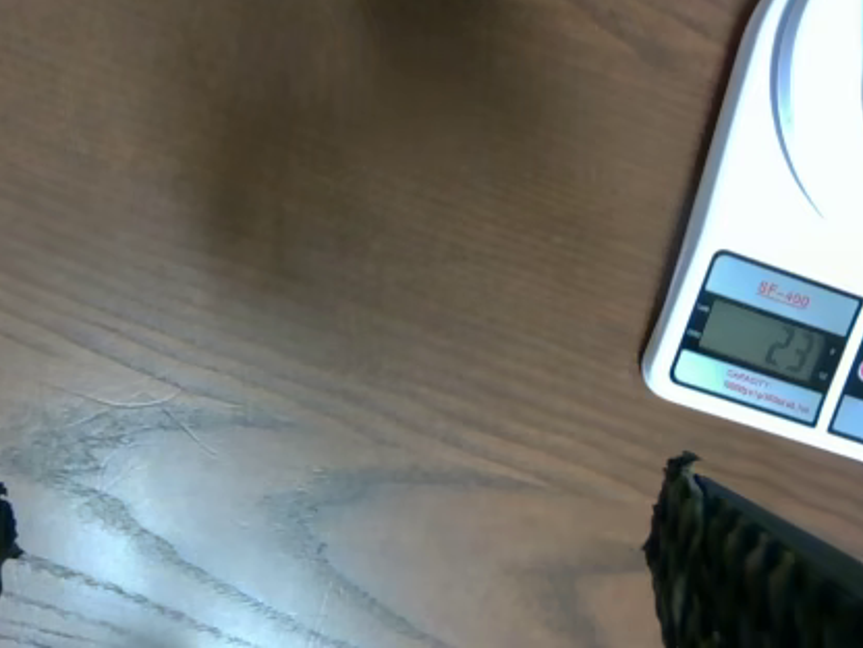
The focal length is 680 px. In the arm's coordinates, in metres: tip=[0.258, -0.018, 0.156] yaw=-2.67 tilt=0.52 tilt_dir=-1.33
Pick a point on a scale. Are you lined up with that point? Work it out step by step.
Scale: at (820, 343)
Going straight down, the gripper lands at: (275, 382)
Gap right in the image ≈ 0.214 m
Gap up in the image ≈ 0.017 m
Image right, in the arm's axes = (cos(yaw), sin(yaw)) = (cos(-2.67), sin(-2.67)) = (-0.891, -0.454)
Image up, in the arm's axes = (-sin(yaw), cos(yaw)) = (0.454, -0.891)
Move = gap right × image right + gap up × image up = 0.214 × (-0.891, -0.454) + 0.017 × (0.454, -0.891) = (-0.183, -0.112) m
Goal = tip + move = (0.258, -0.018) + (-0.183, -0.112) = (0.075, -0.130) m
Distance to move = √((-0.183)² + (-0.112)²) = 0.215 m
Lined up (within 0.02 m)? 0.215 ≥ 0.02, so no
